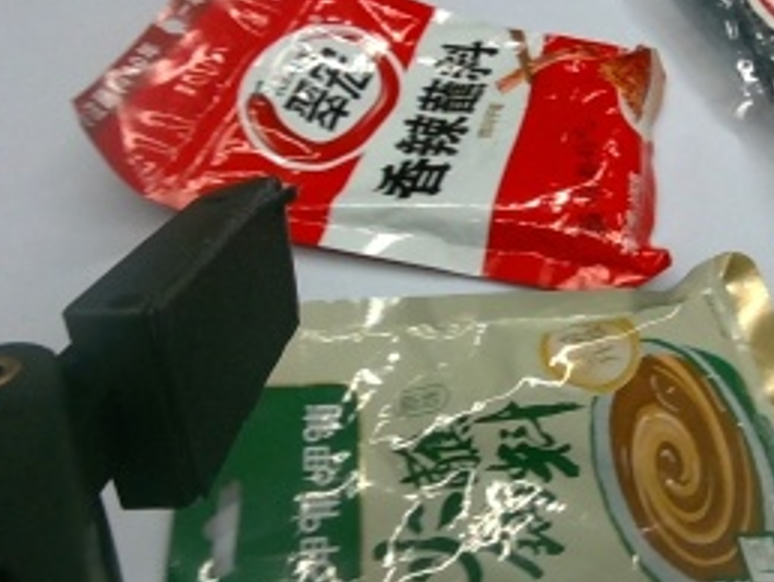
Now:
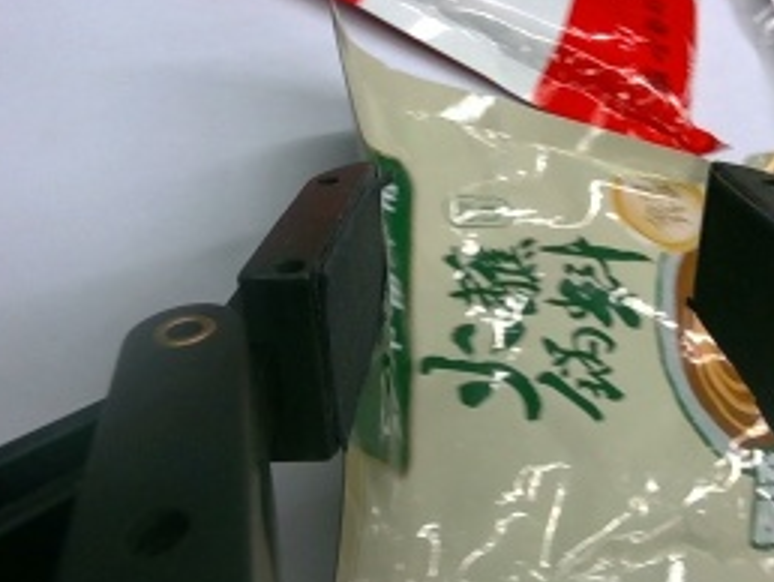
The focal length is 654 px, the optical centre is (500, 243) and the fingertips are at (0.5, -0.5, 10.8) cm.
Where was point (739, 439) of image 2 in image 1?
[697, 573]
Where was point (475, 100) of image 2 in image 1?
[413, 303]
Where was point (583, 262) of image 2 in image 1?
[516, 425]
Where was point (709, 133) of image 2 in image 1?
[664, 250]
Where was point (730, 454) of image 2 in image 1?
out of view
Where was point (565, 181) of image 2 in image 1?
[499, 351]
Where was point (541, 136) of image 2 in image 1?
[476, 315]
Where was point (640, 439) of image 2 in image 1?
out of view
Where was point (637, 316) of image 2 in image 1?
[575, 465]
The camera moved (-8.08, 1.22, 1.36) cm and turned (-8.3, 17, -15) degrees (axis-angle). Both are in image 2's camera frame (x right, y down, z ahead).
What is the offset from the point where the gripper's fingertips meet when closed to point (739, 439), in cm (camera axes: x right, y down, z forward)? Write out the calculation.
Same point in image 1: (697, 573)
Lens distortion: small
Without the rotation = (697, 573) rotated by (8.3, -17, 15) degrees = (422, 467)
Parallax in x = 422 − 739 = -317 px
Pixels from centre = 422 − 500 = -78 px
Depth = (focal length × move right − pixels from centre × move ahead) / parallax = (654 × (-8.08) − (-78) × 1.36) / (-317) = (-5284.32 − (-106.08)) / (-317) = -5178.24 / (-317) = 16.3 cm
Right of the camera = (x − centre x) × depth / focal length = (739 − 500) × 16.3 / 654 = 6.0 cm
Down from the camera = (y − centre y) × depth / focal length = (439 − 243) × 16.3 / 654 = 4.9 cm
From the fingertips = (right, down, depth) − fingertips = (6.0, 4.9, 16.3) − (0.5, -0.5, 10.8) = (5.5, 5.4, 5.5) cm
Between the fingers? no
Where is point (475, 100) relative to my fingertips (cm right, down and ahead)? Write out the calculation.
Same point in image 1: (413, 303)
Lens distortion: small
Without the rotation = (413, 303) rotated by (8.3, -17, 15) degrees = (202, 156)
Parallax in x = 202 − 475 = -273 px
Pixels from centre = 202 − 500 = -298 px
Depth = (focal length × move right − pixels from centre × move ahead) / parallax = (654 × (-8.08) − (-298) × 1.36) / (-273) = (-5284.32 − (-405.28)) / (-273) = -4879.04 / (-273) = 17.9 cm
Right of the camera = (x − centre x) × depth / focal length = (475 − 500) × 17.9 / 654 = -0.7 cm
Down from the camera = (y − centre y) × depth / focal length = (100 − 243) × 17.9 / 654 = -3.9 cm
From the fingertips = (right, down, depth) − fingertips = (-0.7, -3.9, 17.9) − (0.5, -0.5, 10.8) = (-1.2, -3.4, 7.1) cm
Between the fingers? no
